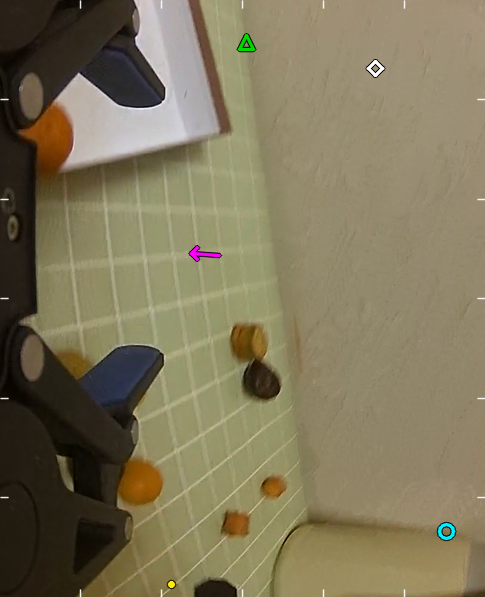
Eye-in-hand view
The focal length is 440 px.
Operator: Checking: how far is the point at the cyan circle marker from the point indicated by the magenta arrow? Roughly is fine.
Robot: Approximately 47 centimetres
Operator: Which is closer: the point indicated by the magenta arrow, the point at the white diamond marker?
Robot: The point indicated by the magenta arrow
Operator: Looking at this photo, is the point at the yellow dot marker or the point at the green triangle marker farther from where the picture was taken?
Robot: The point at the green triangle marker
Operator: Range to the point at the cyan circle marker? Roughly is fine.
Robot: Approximately 47 centimetres
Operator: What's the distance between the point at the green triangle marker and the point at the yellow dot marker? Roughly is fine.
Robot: Approximately 59 centimetres
